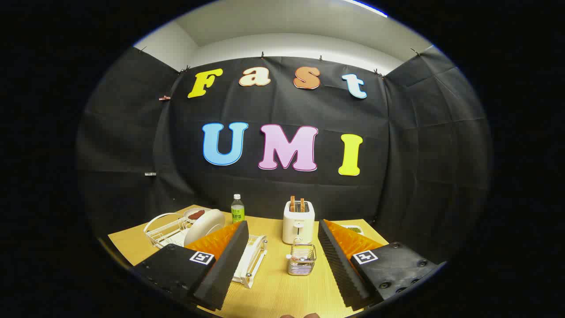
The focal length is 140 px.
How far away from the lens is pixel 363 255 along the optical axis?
0.059m

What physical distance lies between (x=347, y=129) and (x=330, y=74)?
1.780ft

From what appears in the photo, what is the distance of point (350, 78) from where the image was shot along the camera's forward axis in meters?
0.876

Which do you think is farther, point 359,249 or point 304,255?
point 304,255

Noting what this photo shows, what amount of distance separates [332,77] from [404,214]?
1.279m

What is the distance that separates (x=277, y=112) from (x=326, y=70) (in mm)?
611

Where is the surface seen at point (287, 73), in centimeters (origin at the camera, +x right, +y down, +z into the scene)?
(0.5, -77.6, 86.2)

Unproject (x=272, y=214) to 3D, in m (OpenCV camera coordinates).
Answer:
(-0.087, 0.357, 0.852)

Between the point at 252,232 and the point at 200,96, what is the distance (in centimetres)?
113.7

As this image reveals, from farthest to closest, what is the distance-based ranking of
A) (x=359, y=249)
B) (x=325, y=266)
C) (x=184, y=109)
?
(x=184, y=109) → (x=325, y=266) → (x=359, y=249)

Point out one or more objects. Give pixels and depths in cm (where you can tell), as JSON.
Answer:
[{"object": "green-labelled bottle", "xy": [237, 209], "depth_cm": 57.4}, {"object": "wire basket", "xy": [302, 259]}, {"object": "white dish rack", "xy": [176, 229], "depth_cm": 43.9}, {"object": "white toaster", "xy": [298, 225], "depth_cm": 48.1}, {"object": "plate", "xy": [203, 226]}, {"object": "wooden table", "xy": [273, 291]}]

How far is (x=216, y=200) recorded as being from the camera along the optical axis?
33.86 inches

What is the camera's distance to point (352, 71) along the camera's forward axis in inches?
34.55

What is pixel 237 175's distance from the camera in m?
0.848

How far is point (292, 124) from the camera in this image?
33.73 inches

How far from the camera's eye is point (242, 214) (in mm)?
592

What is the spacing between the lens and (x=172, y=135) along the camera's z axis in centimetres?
85.1

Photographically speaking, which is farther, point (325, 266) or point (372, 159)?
point (372, 159)
